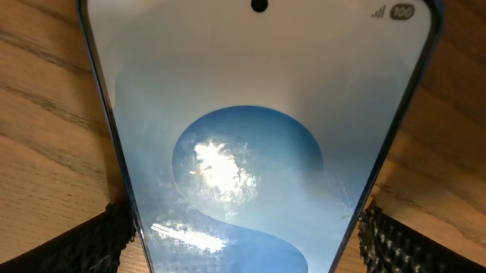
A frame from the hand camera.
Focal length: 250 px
| fingertips → the phone at (257, 88) | 0.06 m |
